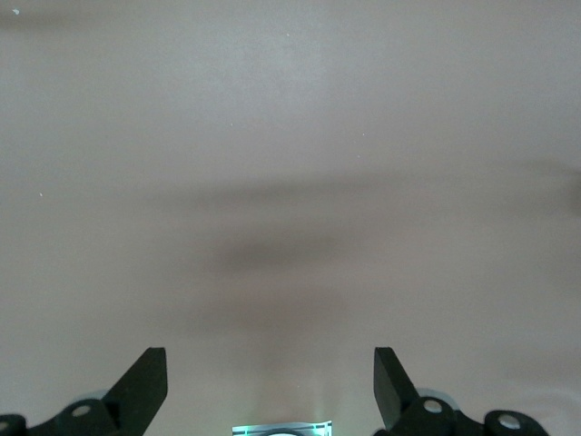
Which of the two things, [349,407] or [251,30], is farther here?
[349,407]

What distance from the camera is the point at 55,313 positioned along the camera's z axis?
0.595 metres

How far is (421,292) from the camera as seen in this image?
24.10 inches

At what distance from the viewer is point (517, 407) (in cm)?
70.5

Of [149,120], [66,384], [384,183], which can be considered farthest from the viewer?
[66,384]

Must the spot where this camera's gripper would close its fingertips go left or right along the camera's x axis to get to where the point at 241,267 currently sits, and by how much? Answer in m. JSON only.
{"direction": "left", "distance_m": 0.075}

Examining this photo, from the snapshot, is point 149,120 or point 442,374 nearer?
point 149,120

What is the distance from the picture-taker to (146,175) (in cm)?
53.0

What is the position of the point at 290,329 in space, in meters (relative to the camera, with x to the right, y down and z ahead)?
(-0.004, 0.190, 0.624)

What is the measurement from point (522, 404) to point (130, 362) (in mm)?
769

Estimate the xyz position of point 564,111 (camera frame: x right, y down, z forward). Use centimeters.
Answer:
(40.8, -16.7, 52.5)

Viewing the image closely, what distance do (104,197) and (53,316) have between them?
0.791 feet

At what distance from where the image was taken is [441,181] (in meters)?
0.552

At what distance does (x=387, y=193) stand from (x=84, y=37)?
0.481 m

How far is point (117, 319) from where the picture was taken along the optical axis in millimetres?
603

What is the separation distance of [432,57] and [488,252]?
32.9 centimetres

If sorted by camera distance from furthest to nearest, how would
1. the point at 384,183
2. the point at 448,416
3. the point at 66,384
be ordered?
1. the point at 66,384
2. the point at 384,183
3. the point at 448,416

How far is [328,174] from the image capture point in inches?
21.29

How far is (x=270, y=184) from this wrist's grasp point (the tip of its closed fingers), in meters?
0.396

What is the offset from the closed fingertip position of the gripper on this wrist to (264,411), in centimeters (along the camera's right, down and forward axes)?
(-4.6, 30.8, 51.7)

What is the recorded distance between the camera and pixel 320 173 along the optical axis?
1.771ft

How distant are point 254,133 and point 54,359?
1.765 ft

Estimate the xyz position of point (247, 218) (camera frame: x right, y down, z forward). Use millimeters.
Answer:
(-73, -6, 557)

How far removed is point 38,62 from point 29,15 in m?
0.055

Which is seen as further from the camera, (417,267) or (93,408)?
(417,267)

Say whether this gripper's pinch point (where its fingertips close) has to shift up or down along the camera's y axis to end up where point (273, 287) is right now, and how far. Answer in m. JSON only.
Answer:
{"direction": "down", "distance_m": 0.049}

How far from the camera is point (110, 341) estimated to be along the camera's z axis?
617 millimetres
